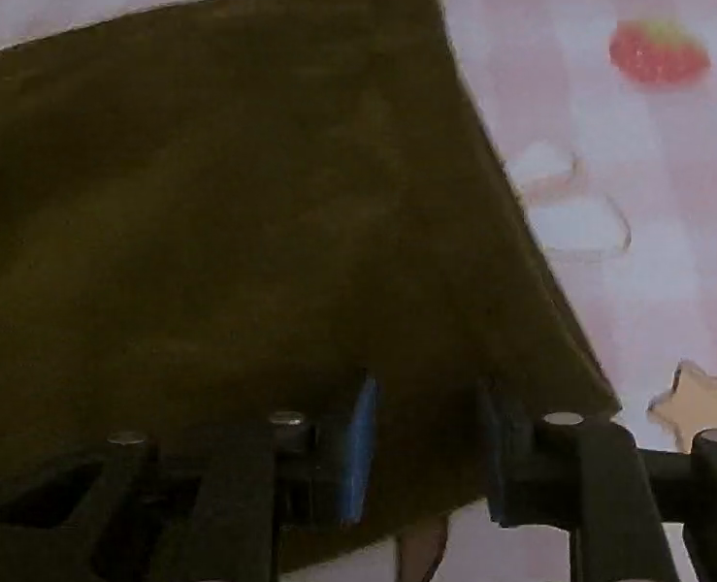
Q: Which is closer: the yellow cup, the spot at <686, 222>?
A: Not in this picture
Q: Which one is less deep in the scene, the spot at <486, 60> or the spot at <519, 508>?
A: spot at <519, 508>
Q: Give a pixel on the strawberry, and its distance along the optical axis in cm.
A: <658, 51>, 23.9 centimetres
